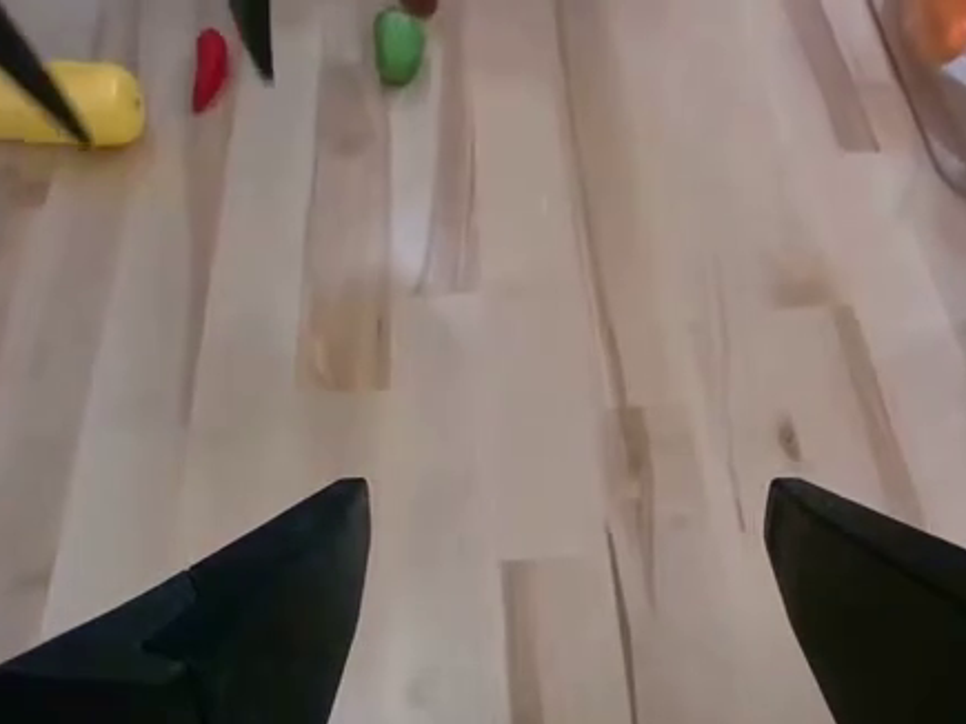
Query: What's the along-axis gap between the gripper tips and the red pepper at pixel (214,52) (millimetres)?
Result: The red pepper at pixel (214,52): 349 millimetres.
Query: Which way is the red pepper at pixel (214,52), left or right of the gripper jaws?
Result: Should be left.
